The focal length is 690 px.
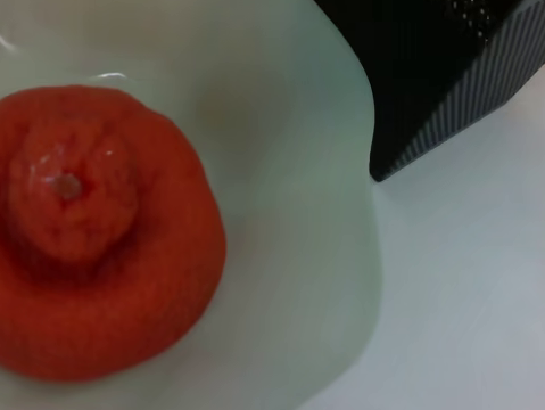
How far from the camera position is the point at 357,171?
0.20 metres

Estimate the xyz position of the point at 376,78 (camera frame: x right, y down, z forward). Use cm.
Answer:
(3.4, -4.1, 22.5)

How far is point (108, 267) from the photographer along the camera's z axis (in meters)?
0.19

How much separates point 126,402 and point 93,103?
90 millimetres

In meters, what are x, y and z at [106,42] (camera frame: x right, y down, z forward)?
(-0.060, -0.059, 0.252)

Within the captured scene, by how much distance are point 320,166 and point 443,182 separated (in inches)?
3.02

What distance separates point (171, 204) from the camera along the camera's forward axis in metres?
0.19

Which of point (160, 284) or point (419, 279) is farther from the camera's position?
point (419, 279)

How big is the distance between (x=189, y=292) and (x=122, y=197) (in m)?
0.03

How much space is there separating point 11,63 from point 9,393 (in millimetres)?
115

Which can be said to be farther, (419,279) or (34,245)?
(419,279)

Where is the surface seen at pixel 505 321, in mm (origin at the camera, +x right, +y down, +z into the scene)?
(83, 42, 251)

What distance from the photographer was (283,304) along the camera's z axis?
202mm

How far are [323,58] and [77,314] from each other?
0.347 ft

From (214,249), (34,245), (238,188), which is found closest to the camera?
(34,245)

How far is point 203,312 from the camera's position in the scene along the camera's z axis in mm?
212

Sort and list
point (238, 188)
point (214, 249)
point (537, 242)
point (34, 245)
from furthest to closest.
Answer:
1. point (537, 242)
2. point (238, 188)
3. point (214, 249)
4. point (34, 245)

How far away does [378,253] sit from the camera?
19.3cm

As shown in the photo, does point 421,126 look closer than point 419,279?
Yes

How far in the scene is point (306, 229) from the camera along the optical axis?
8.24 inches

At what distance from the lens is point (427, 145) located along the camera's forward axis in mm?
255

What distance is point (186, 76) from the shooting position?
0.25 m

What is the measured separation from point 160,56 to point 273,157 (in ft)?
0.20
